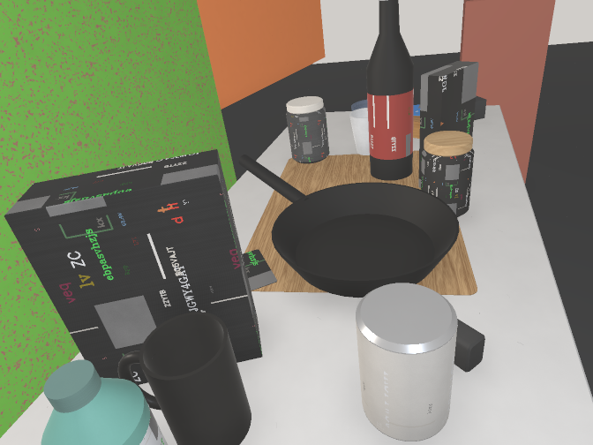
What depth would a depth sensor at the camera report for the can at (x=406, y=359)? Roughly 28.8 cm.
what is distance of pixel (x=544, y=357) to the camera Close to 39.3 cm.
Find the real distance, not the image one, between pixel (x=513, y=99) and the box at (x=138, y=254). That's roughly 172.7 cm.
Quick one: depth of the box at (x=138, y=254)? About 35.1 cm.
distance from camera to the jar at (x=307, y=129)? The depth is 81.4 cm.
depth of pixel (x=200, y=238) 35.4 cm or so.
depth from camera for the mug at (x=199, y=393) About 30.8 cm from the camera.
